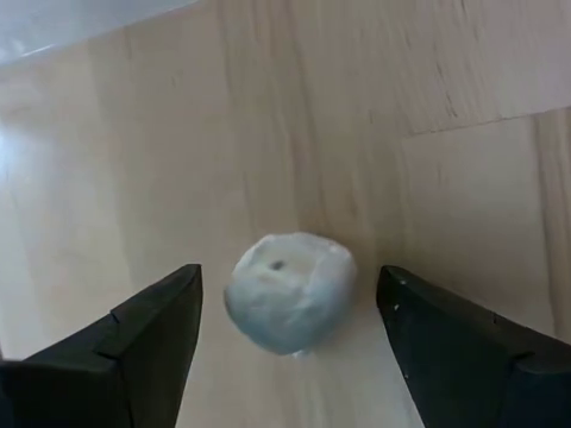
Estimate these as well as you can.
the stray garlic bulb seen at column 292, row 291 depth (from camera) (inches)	3.8
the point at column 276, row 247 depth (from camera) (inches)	4.1
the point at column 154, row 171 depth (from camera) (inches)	4.7
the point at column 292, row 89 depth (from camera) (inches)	4.3
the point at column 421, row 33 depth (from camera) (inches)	3.9
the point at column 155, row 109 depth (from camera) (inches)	4.6
